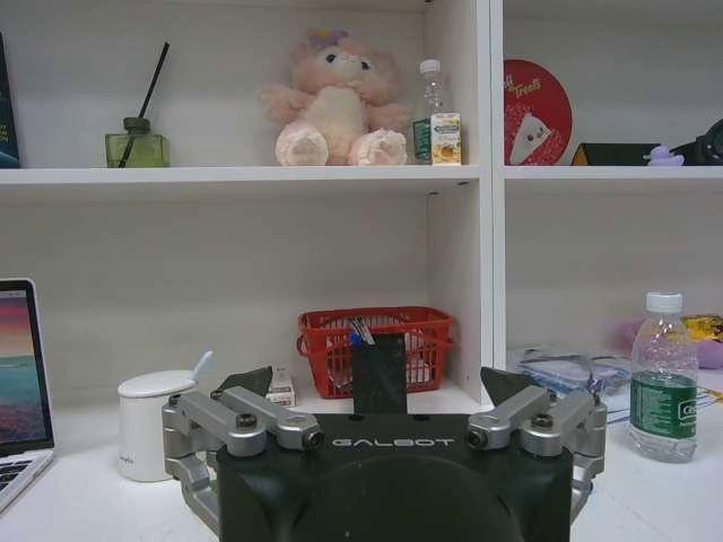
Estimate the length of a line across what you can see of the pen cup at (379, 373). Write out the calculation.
Real span: about 6.7 cm
Edges: (352, 375), (404, 373)
Apparent span = sqrt((404 - 352)^2 + (375 - 373)^2) = 52 px
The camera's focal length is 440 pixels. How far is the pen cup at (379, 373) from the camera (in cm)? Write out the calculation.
Distance = focal length * real span / apparent span = 440 * 6.7 / 52 = 56.7 cm
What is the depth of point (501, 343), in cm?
64.2
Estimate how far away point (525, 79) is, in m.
0.789
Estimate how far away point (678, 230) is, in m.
0.947
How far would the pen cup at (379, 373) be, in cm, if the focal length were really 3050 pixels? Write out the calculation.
Distance = focal length * real span / apparent span = 3050 * 6.7 / 52 = 393.0 cm
